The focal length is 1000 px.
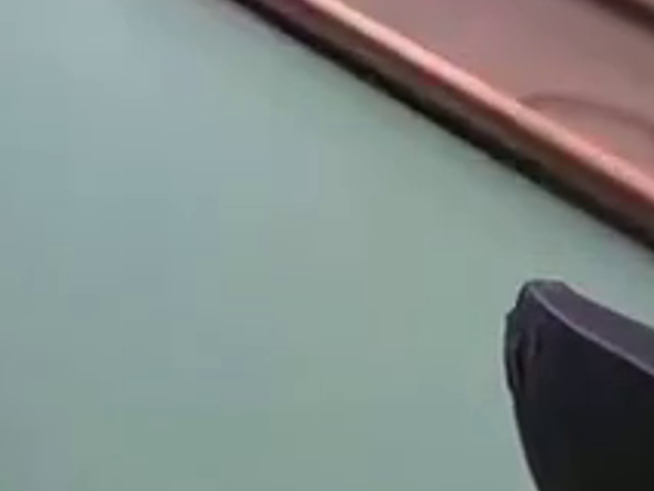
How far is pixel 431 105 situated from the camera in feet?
1.84

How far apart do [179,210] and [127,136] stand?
0.204 feet

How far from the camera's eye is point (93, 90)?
1.860 feet

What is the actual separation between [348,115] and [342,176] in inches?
1.76

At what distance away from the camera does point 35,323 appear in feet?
1.54

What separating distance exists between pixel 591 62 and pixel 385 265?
61.10 inches

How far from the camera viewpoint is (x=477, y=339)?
48.1 cm

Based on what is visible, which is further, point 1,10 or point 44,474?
point 1,10

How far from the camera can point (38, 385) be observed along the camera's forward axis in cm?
45.0

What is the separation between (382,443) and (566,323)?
353 millimetres

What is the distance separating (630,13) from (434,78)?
159.0 cm

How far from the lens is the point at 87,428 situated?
1.443ft

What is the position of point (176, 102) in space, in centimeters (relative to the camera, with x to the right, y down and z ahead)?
(-8.7, -8.2, 56.2)

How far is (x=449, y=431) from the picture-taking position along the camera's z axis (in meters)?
0.45

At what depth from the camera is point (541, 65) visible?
194.0 centimetres

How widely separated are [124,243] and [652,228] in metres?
0.26

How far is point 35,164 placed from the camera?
530 millimetres

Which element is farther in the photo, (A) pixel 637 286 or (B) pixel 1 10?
(B) pixel 1 10

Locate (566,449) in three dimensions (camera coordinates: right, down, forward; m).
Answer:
(0.022, 0.019, 0.102)

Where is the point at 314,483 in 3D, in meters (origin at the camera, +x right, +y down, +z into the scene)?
(-0.008, 0.099, 0.433)

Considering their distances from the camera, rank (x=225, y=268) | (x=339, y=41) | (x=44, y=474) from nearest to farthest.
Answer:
(x=44, y=474), (x=225, y=268), (x=339, y=41)

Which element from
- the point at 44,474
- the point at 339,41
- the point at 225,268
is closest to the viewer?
the point at 44,474
